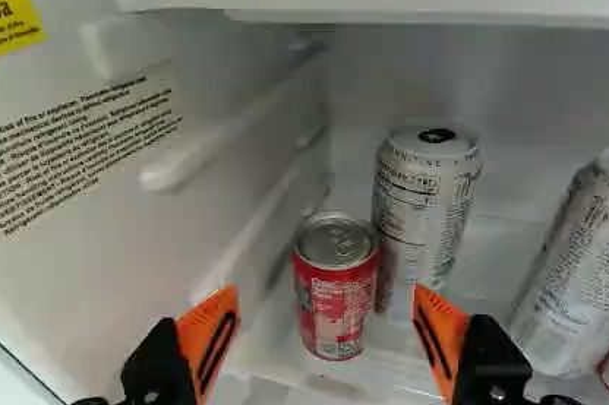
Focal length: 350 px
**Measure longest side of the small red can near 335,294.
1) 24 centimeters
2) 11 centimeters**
2

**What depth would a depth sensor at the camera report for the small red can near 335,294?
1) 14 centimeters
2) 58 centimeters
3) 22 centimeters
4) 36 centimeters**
3

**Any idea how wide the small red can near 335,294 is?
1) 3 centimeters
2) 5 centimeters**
2

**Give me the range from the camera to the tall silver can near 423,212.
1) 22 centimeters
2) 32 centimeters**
1

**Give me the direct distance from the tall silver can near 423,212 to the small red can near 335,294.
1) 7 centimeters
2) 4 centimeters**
1

